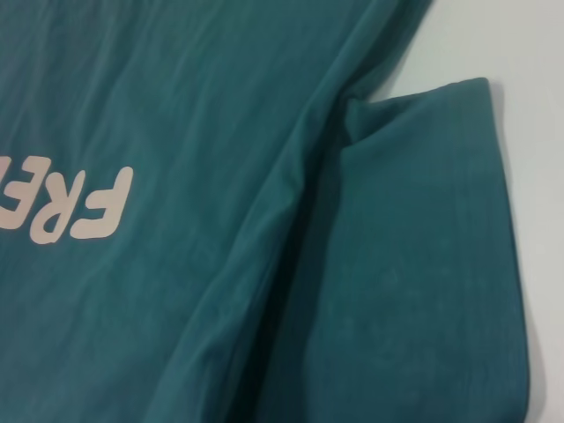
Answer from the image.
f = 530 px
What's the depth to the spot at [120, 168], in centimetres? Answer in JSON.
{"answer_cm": 32.8}
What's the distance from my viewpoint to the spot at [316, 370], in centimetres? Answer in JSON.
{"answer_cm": 22.2}
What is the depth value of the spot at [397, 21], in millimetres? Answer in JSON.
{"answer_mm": 293}
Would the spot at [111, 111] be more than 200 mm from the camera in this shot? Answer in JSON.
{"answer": true}
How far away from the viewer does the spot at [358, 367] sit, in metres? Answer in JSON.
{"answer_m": 0.216}
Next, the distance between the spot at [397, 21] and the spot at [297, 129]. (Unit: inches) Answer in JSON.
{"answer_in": 3.6}
